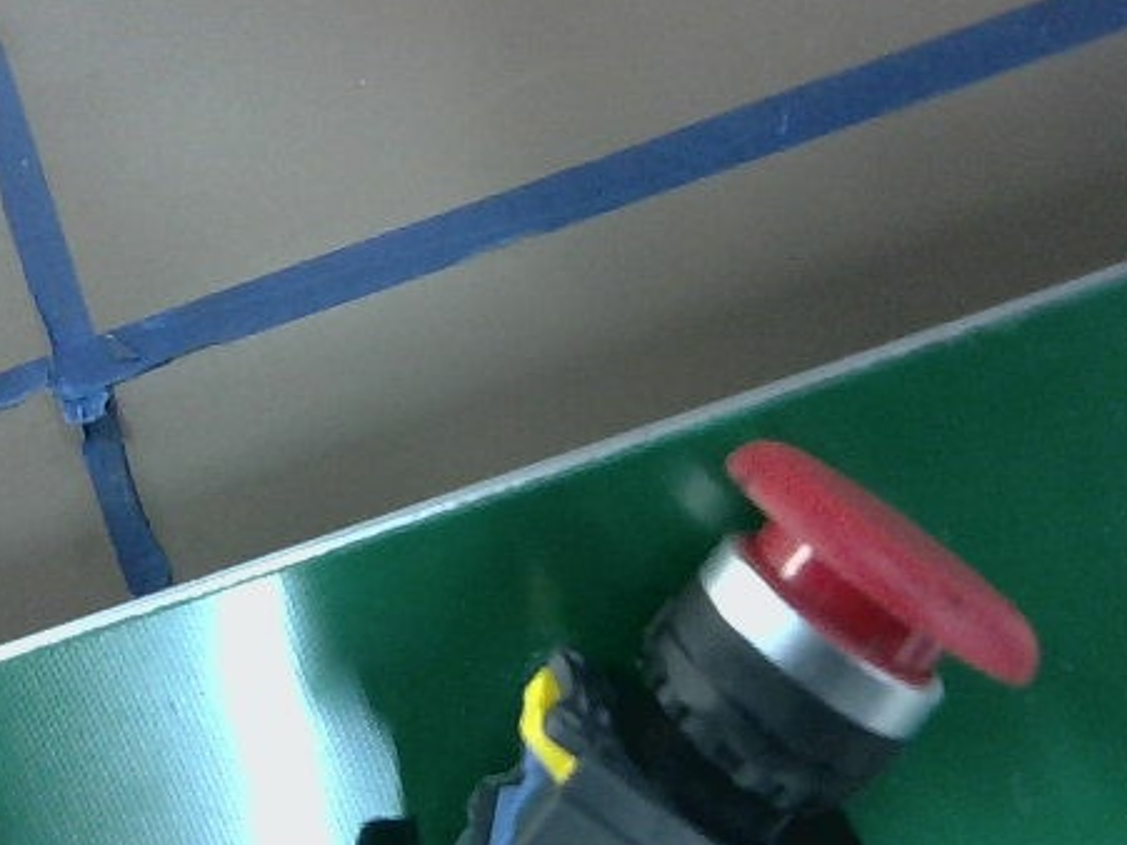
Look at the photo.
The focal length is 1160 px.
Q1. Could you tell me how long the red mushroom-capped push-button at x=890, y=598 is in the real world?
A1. 4.0 cm.

